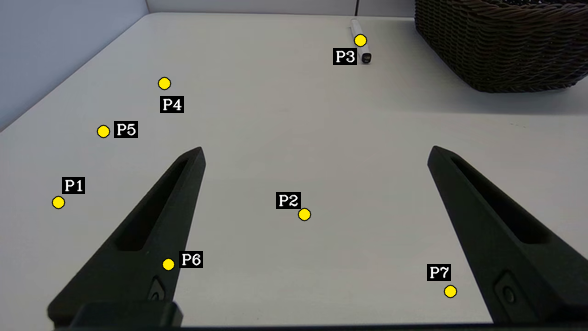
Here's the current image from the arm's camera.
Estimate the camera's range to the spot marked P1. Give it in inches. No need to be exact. 9
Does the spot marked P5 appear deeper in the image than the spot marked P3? no
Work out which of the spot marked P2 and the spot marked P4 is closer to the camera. spot marked P2
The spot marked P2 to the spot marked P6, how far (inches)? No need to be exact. 6
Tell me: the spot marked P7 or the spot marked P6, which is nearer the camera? spot marked P6
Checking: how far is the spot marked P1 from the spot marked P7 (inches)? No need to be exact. 11
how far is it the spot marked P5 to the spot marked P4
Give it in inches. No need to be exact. 4
